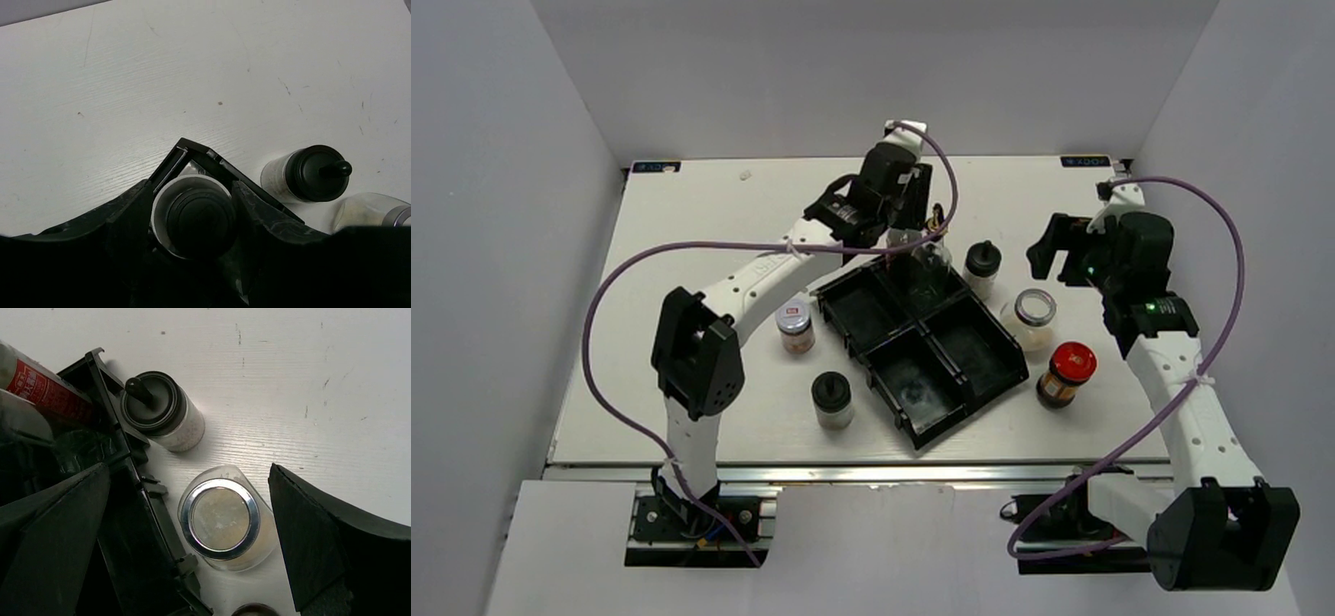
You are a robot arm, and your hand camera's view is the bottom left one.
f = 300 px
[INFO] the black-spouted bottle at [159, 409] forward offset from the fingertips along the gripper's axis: 12 cm
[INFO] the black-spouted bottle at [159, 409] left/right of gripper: Left
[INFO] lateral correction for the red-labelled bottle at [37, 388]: Left by 14 cm
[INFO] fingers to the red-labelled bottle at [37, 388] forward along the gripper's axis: 12 cm
